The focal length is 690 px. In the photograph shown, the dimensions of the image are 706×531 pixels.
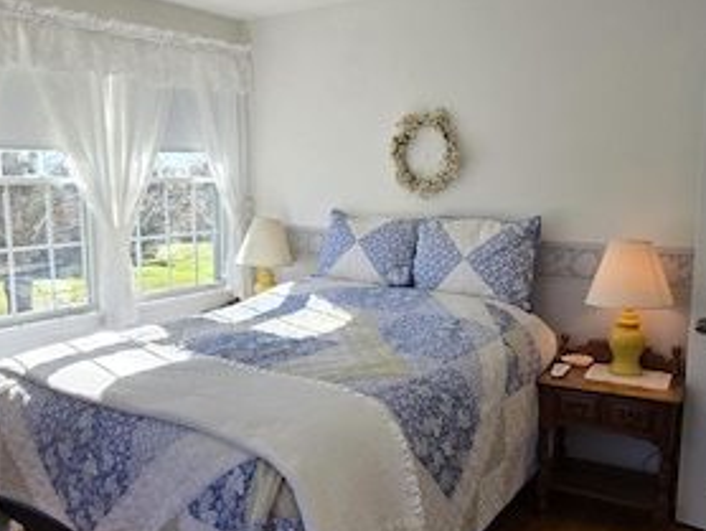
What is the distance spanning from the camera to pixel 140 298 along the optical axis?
375 centimetres

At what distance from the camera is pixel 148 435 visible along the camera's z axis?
1.86m

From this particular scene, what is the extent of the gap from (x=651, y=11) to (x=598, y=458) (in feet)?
6.37

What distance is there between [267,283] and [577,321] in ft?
5.74

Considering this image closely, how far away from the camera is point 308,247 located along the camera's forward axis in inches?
160

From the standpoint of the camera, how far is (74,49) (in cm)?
325

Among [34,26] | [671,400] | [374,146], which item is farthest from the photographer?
[374,146]

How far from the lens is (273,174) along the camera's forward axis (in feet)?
13.8

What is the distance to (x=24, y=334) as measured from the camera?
128 inches

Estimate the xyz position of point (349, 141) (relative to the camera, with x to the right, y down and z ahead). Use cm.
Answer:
(-3, -69, 383)

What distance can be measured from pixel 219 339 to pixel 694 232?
6.37 ft

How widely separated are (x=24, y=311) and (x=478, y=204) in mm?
2290

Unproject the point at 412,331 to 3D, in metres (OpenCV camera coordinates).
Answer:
(0.23, 0.26, 2.70)

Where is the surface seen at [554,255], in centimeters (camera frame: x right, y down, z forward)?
(93, -4, 320)

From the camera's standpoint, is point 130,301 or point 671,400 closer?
point 671,400

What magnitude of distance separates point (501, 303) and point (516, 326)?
0.21 metres

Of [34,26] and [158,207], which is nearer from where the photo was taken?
[34,26]

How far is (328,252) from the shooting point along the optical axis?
142 inches

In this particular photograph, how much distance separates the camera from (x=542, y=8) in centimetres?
314

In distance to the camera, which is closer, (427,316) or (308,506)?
(308,506)

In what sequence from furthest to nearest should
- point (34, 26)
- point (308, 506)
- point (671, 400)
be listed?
point (34, 26)
point (671, 400)
point (308, 506)

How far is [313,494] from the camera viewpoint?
5.31 ft

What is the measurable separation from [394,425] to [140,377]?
0.80 meters
